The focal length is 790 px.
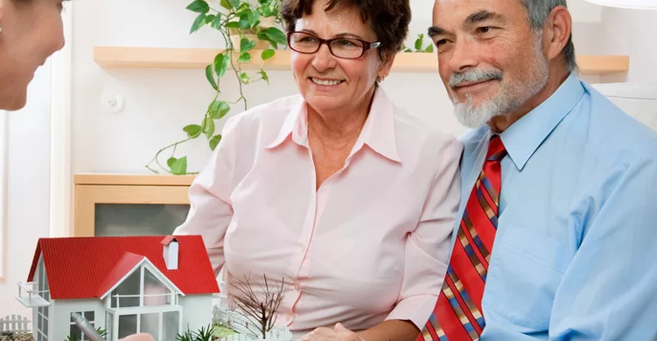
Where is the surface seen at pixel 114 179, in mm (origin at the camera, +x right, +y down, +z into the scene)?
(-816, 35, 2991)

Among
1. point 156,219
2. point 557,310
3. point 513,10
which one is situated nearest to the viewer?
point 557,310

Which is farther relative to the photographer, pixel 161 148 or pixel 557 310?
pixel 161 148

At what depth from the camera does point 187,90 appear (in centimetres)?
333

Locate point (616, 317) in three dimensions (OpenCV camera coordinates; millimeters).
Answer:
(455, 233, 1275)

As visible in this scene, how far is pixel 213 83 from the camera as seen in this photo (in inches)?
123

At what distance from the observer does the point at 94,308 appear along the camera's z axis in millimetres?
1287

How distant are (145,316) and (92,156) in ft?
6.96

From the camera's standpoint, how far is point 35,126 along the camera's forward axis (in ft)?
10.8

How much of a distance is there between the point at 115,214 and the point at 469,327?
6.14 feet

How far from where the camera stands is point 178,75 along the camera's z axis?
3317 millimetres

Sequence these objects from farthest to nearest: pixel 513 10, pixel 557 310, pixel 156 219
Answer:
pixel 156 219, pixel 513 10, pixel 557 310

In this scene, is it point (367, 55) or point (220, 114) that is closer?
point (367, 55)

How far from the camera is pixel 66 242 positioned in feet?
4.28

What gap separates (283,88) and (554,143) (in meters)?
1.98

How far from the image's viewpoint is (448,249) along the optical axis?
1.73m

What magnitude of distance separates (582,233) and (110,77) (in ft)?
7.78

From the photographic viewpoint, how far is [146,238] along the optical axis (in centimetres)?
135

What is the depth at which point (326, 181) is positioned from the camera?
1.77 m

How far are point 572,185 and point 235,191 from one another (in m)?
0.74

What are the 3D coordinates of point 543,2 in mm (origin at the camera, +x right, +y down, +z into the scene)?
(435, -340, 1633)

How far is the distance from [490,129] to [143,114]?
193 cm
